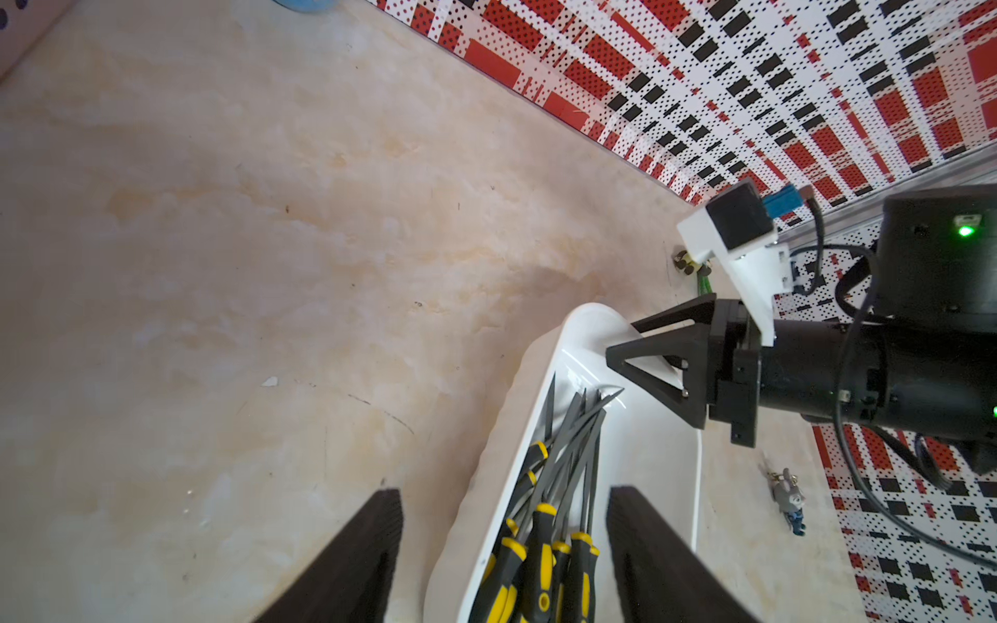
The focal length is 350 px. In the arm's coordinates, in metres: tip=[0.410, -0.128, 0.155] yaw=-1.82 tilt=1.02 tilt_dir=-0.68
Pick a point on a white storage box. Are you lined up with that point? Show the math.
White storage box: pixel (652, 446)
Where the gripper would land if lowered straight down: (366, 489)
Gap right in the image ≈ 0.231 m
Gap up in the image ≈ 0.028 m
Image right, in the arm's axes = (cos(yaw), sin(yaw)) = (cos(-1.82), sin(-1.82)) = (-0.247, -0.969)
Image up, in the arm's axes = (-sin(yaw), cos(yaw)) = (0.969, -0.247)
Move = gap right × image right + gap up × image up = 0.231 × (-0.247, -0.969) + 0.028 × (0.969, -0.247) = (-0.030, -0.231) m
Target = tip + move = (0.410, -0.128) + (-0.030, -0.231) = (0.380, -0.359) m
Length of the move = √((-0.030)² + (-0.231)²) = 0.233 m
Lined up (within 0.02 m)? 0.233 ≥ 0.02, so no
